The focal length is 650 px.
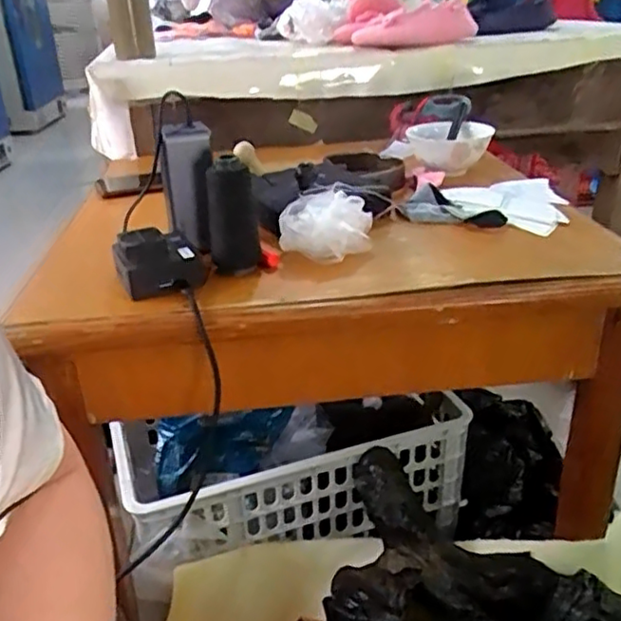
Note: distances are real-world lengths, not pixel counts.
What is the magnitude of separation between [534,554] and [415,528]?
5.62 inches

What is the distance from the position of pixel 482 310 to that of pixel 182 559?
19.46 inches

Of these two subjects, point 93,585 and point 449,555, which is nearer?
point 93,585

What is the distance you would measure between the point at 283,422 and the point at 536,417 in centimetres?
46.6

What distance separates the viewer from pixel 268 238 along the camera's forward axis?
69.9 cm

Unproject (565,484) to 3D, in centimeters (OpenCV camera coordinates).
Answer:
(28.8, 19.7, 73.6)

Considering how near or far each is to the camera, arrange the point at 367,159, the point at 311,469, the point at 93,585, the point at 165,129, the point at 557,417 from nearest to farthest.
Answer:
the point at 93,585
the point at 165,129
the point at 311,469
the point at 367,159
the point at 557,417

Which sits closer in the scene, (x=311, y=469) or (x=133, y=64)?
(x=311, y=469)

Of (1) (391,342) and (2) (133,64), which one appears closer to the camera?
(1) (391,342)

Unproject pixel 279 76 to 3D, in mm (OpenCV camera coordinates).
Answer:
(-51, -384, 1071)

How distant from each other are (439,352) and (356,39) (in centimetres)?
83.2

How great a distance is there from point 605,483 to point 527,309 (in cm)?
25.5

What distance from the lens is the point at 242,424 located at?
0.90m

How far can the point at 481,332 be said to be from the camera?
59.8cm

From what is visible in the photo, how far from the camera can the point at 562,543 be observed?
76.0cm

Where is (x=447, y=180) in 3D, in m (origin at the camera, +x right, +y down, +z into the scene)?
(0.184, -0.174, 0.876)

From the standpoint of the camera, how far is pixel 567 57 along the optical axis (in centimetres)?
112.0

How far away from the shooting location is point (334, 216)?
0.66m

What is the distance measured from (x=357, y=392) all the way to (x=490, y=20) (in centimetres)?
116.5

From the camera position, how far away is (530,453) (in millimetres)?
1051

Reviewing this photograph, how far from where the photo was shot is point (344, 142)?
1175 mm

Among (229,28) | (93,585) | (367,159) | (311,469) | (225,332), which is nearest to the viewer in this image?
(93,585)

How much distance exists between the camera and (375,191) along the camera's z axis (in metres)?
0.78
